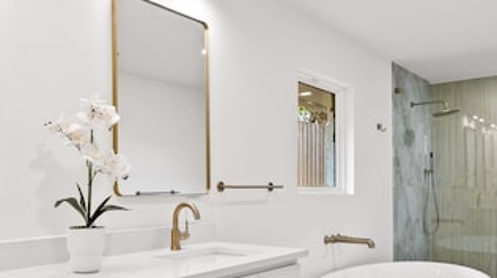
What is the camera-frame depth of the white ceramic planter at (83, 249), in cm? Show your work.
Opposite edges: (86, 226), (86, 273)
Physical size across the view: about 15.4 cm
Apparent size = 273 - 226 = 47 px
Focal length: about 480 px
Distance from the camera = focal length * physical size / apparent size = 480 * 15.4 / 47 = 157.3 cm
